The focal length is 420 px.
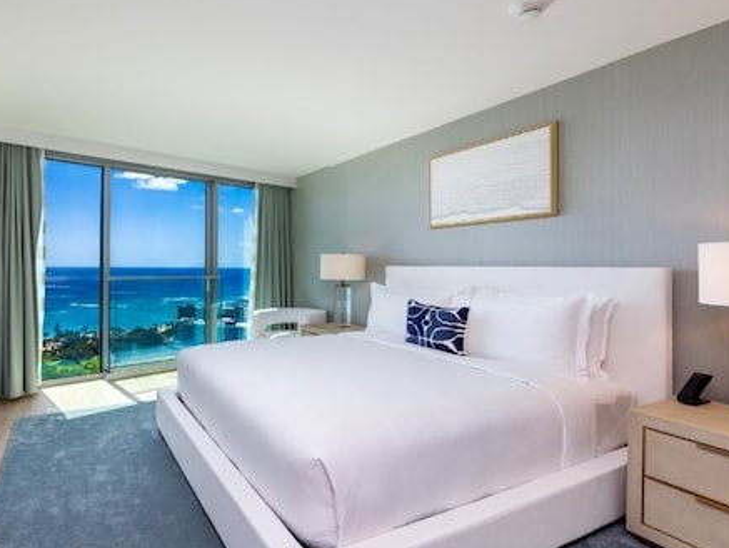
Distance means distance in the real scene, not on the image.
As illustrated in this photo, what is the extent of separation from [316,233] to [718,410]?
386 centimetres

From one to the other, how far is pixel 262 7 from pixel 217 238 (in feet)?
11.1

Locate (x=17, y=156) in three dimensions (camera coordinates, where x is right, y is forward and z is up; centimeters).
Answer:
(-310, 324, 105)

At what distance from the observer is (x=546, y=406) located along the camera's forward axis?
1943mm

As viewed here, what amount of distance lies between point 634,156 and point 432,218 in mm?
1423

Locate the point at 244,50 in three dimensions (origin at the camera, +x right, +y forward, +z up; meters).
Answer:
(-0.68, 2.21, 1.22)

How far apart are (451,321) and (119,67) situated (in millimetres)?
2538

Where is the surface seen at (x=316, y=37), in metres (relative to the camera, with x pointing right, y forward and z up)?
(-0.27, 2.15, 1.22)

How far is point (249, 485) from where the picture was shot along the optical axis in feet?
5.14

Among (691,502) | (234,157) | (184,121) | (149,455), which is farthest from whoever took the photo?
(234,157)

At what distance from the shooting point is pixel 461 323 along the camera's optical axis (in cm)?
271

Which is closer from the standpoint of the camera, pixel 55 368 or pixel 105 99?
pixel 105 99

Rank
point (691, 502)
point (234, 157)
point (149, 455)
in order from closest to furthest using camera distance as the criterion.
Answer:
point (691, 502), point (149, 455), point (234, 157)

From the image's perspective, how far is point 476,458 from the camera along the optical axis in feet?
5.39

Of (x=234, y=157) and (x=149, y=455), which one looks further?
(x=234, y=157)

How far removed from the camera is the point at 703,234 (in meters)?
2.42

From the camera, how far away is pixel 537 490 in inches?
70.2

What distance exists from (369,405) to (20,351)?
11.4ft

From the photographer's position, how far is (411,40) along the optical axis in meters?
2.27

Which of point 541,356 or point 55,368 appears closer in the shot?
point 541,356

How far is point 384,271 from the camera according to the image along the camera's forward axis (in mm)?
4178

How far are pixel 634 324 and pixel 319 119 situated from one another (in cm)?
250

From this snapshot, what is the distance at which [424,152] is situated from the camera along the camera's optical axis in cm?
378
